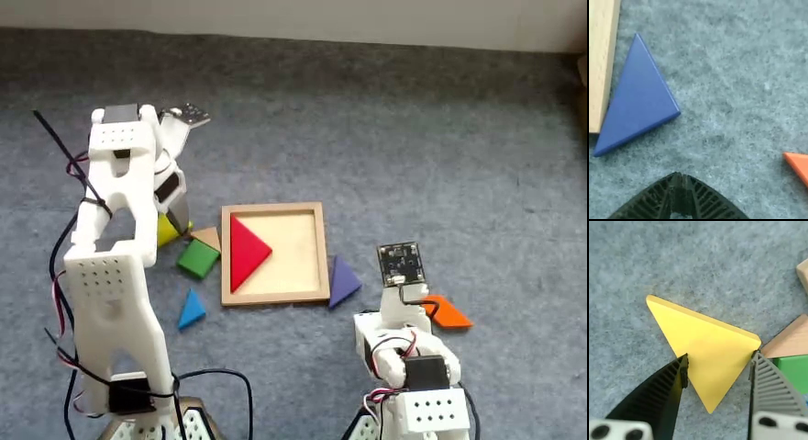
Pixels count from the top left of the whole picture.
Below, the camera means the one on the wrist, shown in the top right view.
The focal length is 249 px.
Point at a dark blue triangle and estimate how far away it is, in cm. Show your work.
Position in the image: (637, 99)
Endpoints: (614, 94), (676, 117)
Span in the image = √((676 - 614)² + (117 - 94)²) = 66 px
True span ≈ 3.3 cm
Distance = focal length × true span / span in the image = 249 × 3.3 / 66 = 12.4 cm
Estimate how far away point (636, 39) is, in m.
0.127
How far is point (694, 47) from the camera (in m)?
0.136
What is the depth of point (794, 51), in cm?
13.7
